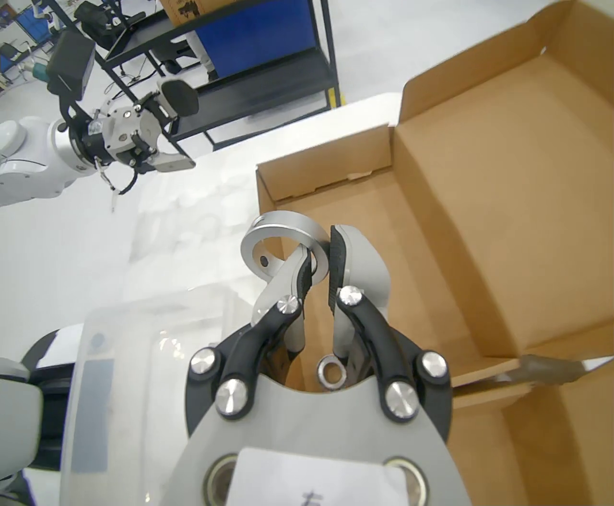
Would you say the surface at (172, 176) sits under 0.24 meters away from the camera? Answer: No.
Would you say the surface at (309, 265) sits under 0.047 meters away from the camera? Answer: No.
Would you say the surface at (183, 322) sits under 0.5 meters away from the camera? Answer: Yes.
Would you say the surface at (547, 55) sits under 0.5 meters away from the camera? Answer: Yes.
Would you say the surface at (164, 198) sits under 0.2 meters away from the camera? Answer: No.
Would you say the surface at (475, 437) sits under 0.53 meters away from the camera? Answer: Yes.
